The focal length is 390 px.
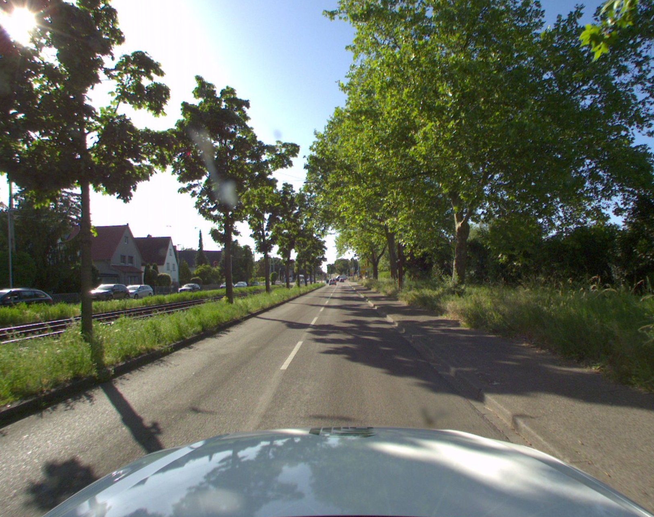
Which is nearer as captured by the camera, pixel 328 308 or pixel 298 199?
pixel 328 308

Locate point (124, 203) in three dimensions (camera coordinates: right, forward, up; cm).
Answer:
(-399, 789, 106)

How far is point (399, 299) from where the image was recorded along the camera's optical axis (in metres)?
22.7

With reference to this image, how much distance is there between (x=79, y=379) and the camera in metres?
5.73

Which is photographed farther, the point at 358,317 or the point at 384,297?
the point at 384,297

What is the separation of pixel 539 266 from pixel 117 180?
62.8ft

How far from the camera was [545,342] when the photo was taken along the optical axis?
7027 millimetres

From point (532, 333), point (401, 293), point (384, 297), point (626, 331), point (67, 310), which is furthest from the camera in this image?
point (384, 297)

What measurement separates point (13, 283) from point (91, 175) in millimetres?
30127

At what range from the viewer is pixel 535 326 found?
7.41m

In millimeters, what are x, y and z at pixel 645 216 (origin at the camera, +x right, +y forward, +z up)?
(11597, 14094, 1482)

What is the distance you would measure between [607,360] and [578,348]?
755 millimetres

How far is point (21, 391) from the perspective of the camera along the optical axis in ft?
16.7

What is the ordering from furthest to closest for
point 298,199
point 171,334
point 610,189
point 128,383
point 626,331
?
1. point 298,199
2. point 610,189
3. point 171,334
4. point 128,383
5. point 626,331

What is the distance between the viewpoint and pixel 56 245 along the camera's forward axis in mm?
34928

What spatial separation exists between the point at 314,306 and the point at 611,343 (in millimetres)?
16867

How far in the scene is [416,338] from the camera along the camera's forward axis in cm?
920

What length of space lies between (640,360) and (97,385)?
7.29 meters

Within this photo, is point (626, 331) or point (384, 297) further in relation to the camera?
point (384, 297)

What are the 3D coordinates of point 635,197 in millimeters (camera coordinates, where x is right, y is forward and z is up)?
(11926, 15004, 2320)

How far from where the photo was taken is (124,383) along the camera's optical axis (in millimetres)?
5996

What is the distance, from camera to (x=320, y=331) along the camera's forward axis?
11180 millimetres

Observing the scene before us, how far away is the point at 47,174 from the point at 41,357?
10.0ft
